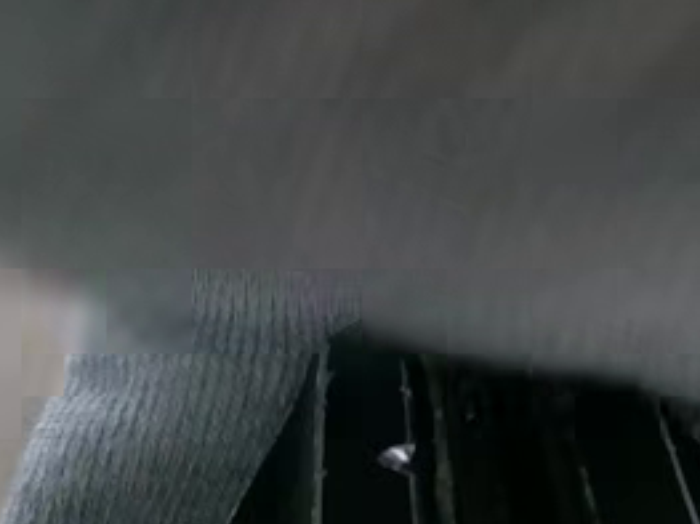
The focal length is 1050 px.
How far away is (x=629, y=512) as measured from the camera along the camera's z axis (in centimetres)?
6.5

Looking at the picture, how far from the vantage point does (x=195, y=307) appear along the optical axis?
0.302 feet

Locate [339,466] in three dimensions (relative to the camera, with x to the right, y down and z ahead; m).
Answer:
(-0.001, 0.013, 0.066)

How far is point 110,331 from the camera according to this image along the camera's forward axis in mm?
98

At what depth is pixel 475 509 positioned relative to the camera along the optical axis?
0.216ft

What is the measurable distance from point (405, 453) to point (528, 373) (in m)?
0.01

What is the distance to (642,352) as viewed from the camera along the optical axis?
73mm

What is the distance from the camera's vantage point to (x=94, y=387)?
0.315 ft

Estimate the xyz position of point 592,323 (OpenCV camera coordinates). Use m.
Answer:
(0.017, 0.004, 0.072)

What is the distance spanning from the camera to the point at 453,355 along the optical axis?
77mm

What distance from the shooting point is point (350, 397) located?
0.07 m

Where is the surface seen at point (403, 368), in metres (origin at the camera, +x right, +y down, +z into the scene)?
(0.004, 0.008, 0.075)

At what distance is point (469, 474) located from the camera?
0.222ft
